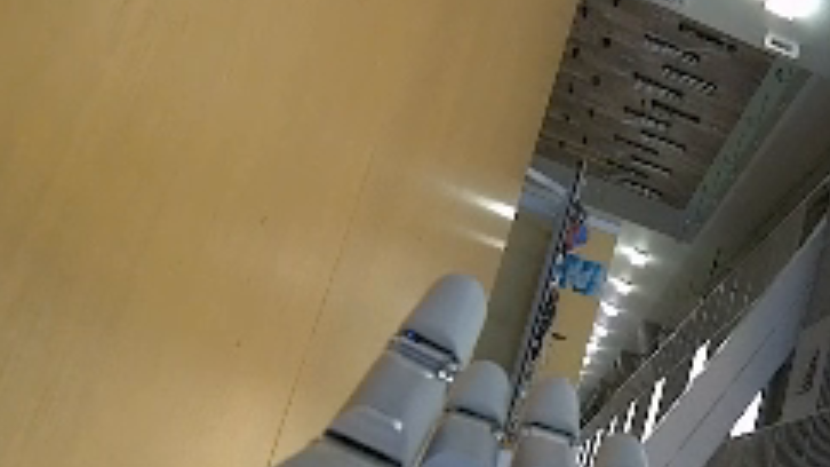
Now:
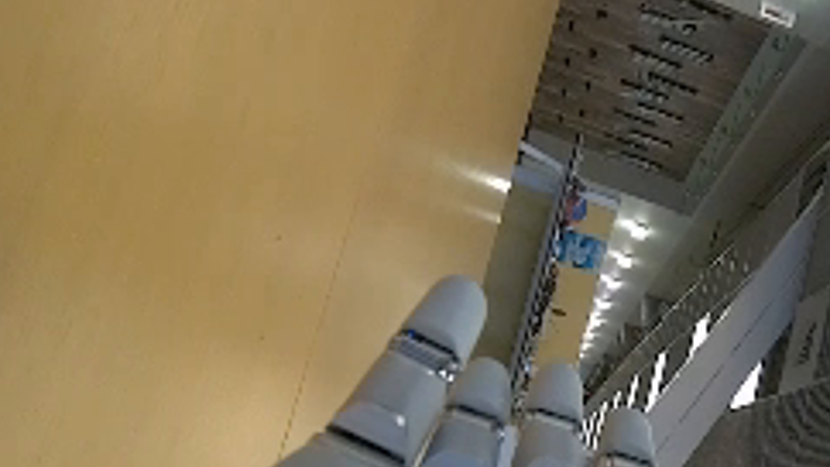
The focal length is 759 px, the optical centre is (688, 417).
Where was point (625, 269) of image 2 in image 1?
[625, 296]
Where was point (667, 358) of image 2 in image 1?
[664, 386]
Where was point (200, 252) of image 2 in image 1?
[146, 237]
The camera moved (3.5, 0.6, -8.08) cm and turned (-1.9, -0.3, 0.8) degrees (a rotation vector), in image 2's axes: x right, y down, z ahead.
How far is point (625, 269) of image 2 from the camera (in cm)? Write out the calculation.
In image 1: (625, 296)
Lens distortion: small, but non-square pixels can throw off triangulation
Depth ≈ 595.3 cm
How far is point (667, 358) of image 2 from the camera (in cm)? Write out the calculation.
In image 1: (664, 386)
Lens distortion: small
Without the rotation = (664, 386) rotated by (1.9, 0.3, -0.8) degrees = (667, 361)
Shift in y = 361 − 358 = 3 px, too small to triangulate
Depth ≈ 577.4 cm
